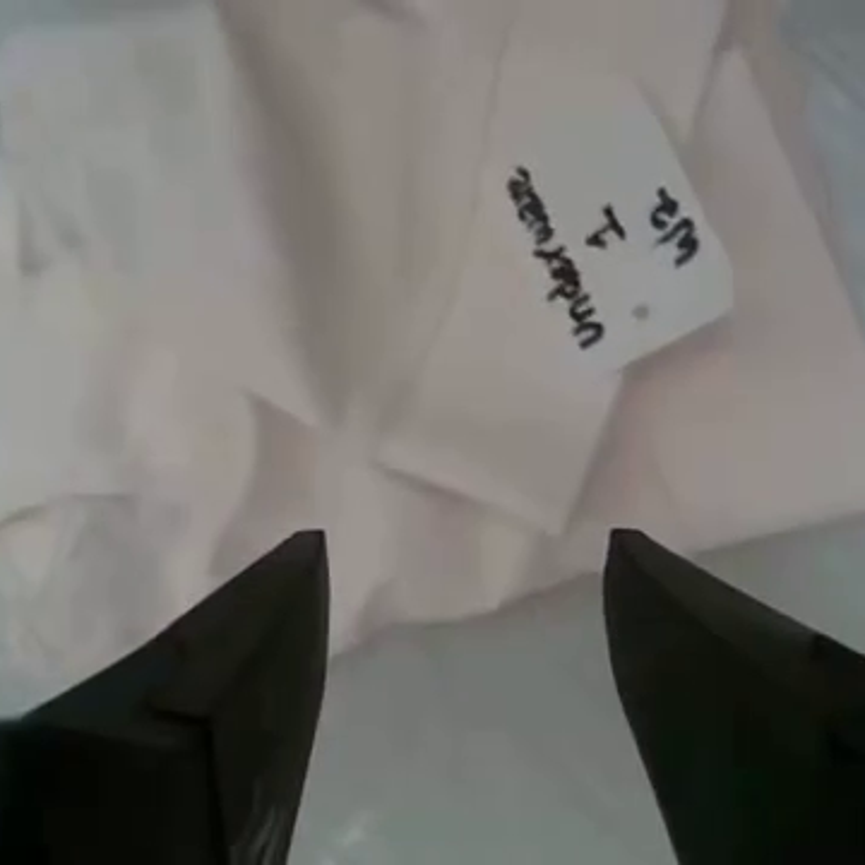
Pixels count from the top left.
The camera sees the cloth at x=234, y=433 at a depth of 19.2 centimeters.
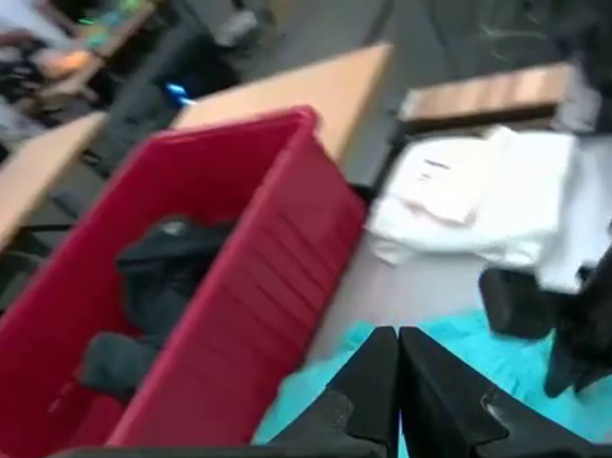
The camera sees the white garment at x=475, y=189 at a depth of 64.6 centimeters.
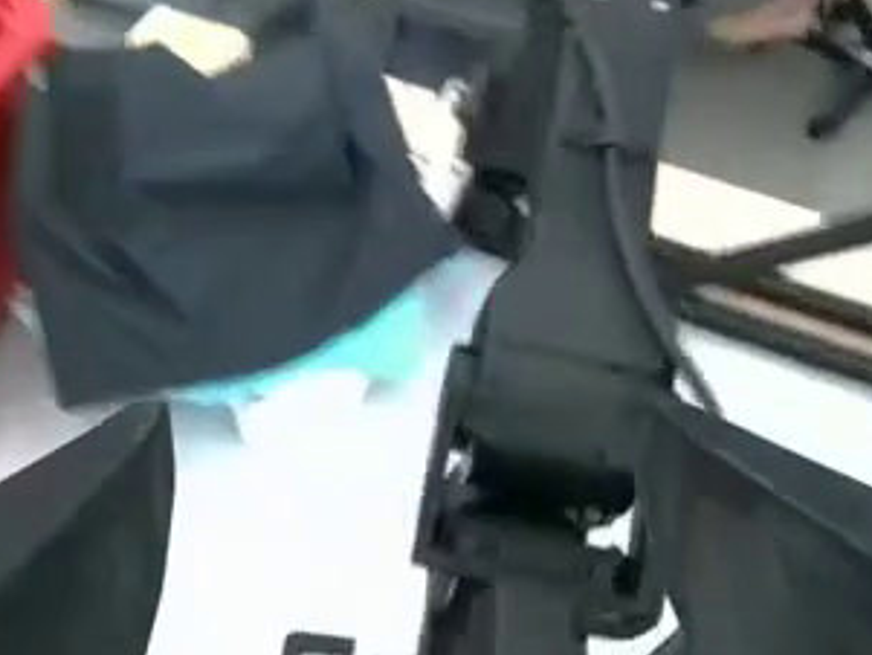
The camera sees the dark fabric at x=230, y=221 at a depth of 59.4 centimeters.
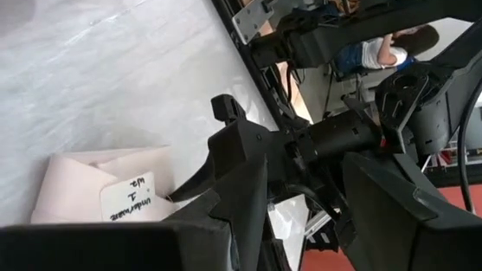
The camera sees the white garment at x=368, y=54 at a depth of 223.1 centimeters.
